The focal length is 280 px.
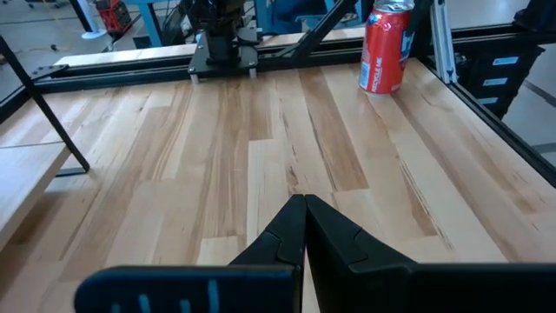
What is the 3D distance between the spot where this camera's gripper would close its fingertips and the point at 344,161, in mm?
236

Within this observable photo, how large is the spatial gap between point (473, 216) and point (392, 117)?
0.560 ft

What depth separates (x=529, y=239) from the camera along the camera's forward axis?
0.25 metres

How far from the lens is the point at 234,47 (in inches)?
20.14

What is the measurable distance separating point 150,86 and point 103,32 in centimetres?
381.9

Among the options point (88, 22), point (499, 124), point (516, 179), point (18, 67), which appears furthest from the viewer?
point (88, 22)

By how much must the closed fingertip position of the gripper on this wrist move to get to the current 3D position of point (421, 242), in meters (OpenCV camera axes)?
(0.118, 0.056, 0.142)

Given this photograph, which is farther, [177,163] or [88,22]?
[88,22]

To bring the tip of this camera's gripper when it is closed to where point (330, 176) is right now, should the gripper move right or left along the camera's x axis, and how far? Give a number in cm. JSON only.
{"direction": "right", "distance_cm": 4.7}

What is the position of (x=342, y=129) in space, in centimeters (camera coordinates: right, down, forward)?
(8.5, -4.1, 38.2)

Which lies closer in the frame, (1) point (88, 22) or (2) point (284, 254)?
(2) point (284, 254)

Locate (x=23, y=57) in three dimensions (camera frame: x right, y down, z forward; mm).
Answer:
(-2793, -1105, 3044)

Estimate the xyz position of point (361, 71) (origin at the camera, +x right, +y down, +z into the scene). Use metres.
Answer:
(0.127, -0.136, 0.436)

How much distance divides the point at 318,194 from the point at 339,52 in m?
0.33

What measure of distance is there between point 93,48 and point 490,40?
12.056 feet

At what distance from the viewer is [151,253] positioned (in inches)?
10.33

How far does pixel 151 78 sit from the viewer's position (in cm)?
52.4

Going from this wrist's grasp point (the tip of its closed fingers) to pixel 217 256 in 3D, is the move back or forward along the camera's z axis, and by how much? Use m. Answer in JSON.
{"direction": "forward", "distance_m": 0.146}

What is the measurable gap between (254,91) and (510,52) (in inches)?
19.30

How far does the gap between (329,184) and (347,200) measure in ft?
0.09

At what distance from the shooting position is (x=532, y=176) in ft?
0.98

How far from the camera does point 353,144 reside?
35.7 centimetres

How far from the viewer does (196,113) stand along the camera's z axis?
0.44 m

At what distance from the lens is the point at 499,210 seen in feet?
0.89

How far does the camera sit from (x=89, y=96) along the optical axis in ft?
1.66

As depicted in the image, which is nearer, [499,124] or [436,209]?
[436,209]

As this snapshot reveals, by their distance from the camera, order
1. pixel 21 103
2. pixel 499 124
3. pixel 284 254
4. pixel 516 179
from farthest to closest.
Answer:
pixel 21 103
pixel 499 124
pixel 516 179
pixel 284 254
